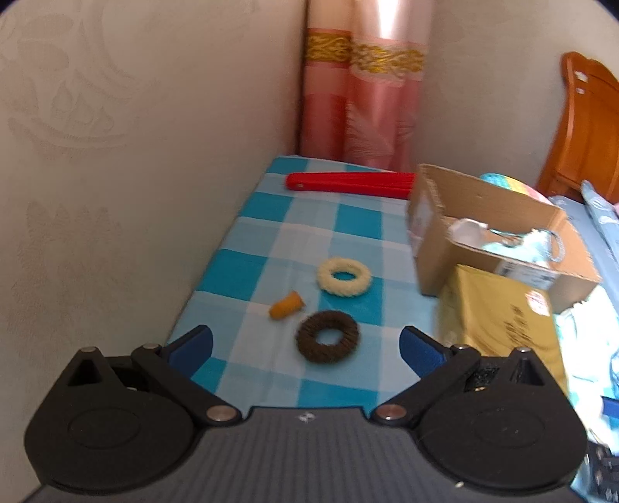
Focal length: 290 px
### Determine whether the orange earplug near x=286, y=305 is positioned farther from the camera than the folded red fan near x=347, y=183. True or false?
False.

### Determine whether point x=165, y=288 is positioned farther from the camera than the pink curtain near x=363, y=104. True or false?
False.

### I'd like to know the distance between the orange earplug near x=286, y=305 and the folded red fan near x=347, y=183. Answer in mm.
210 mm.

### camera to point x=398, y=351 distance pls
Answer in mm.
209 mm.

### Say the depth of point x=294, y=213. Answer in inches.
13.1 in.

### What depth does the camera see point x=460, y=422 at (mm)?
51 mm.

